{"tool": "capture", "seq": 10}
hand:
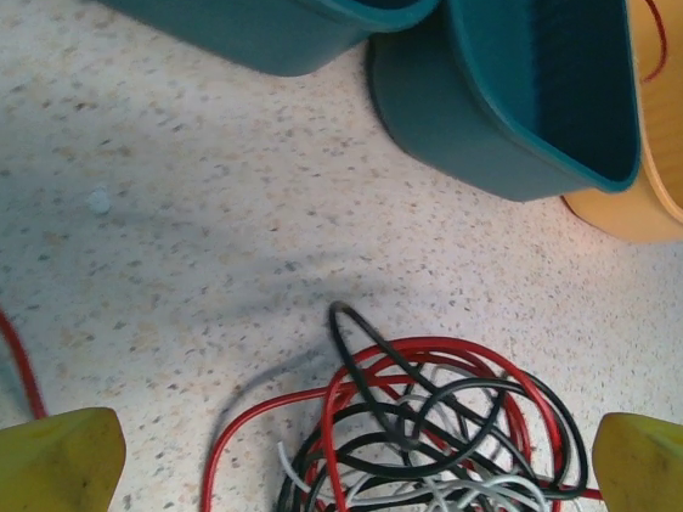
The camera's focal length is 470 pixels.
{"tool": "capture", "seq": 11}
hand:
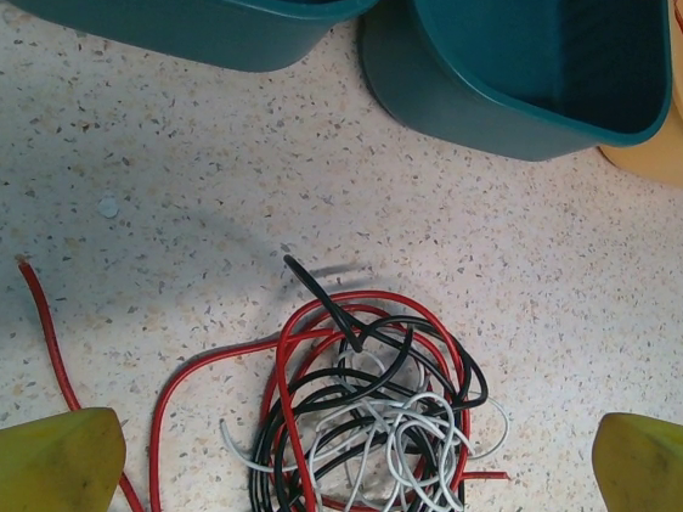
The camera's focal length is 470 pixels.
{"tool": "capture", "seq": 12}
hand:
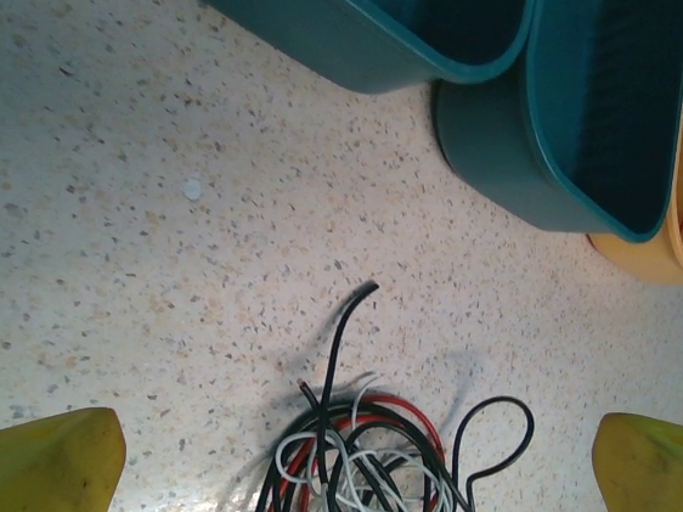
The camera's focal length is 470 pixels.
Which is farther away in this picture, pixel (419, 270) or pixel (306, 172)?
pixel (419, 270)
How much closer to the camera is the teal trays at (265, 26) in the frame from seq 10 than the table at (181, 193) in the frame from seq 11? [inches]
1.5 inches
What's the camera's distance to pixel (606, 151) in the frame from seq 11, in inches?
12.0 inches
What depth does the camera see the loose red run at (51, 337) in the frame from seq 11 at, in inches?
6.5 inches
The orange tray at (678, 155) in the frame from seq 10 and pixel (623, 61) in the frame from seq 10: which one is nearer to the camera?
pixel (623, 61) in the frame from seq 10
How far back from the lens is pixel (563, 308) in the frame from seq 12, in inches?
13.2 inches
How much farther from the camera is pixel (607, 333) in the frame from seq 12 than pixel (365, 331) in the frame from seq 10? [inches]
7.4 inches
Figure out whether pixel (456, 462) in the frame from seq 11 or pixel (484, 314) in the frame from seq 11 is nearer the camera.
pixel (456, 462) in the frame from seq 11
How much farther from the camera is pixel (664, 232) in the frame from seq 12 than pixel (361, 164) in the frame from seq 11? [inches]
2.4 inches
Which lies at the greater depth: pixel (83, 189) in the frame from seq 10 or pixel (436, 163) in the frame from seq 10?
pixel (436, 163) in the frame from seq 10
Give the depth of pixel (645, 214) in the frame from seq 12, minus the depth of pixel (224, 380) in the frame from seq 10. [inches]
4.5 inches
